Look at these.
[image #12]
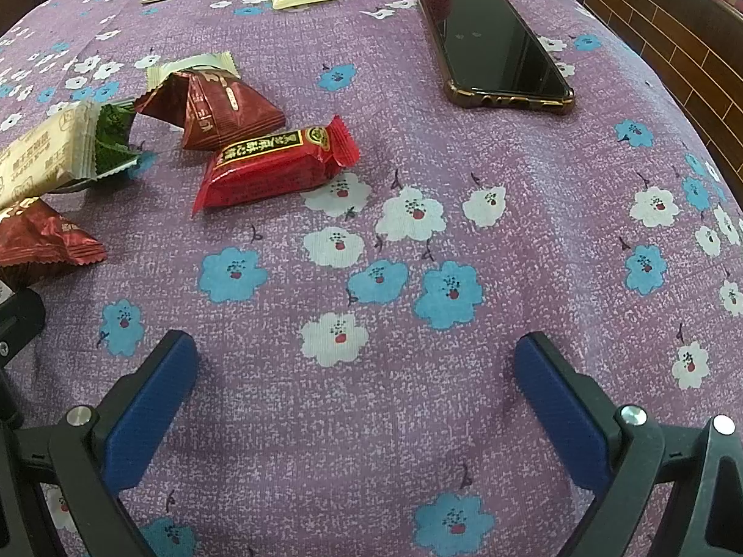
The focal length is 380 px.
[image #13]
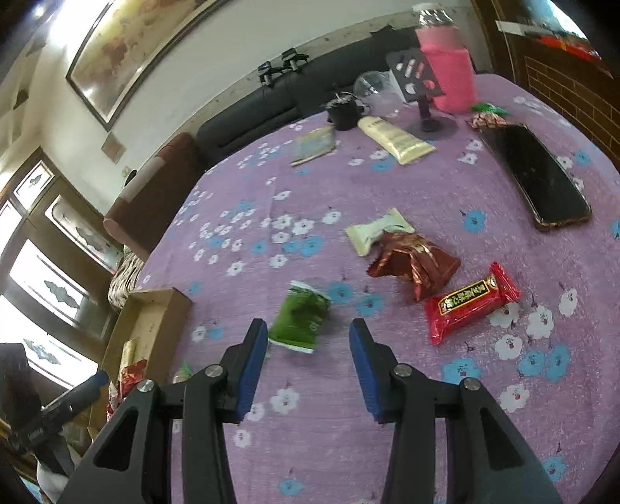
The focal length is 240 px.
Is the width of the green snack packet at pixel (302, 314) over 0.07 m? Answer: no
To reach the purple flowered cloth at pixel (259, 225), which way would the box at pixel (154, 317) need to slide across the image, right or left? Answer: right
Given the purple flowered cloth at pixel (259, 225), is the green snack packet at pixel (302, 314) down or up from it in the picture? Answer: down
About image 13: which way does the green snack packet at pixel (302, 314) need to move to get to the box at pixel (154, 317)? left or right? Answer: left
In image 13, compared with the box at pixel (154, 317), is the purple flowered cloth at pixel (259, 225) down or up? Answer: up
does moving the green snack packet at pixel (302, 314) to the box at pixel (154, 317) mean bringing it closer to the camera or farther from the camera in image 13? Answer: farther
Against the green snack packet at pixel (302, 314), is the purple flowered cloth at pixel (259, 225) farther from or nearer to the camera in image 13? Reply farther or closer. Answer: farther
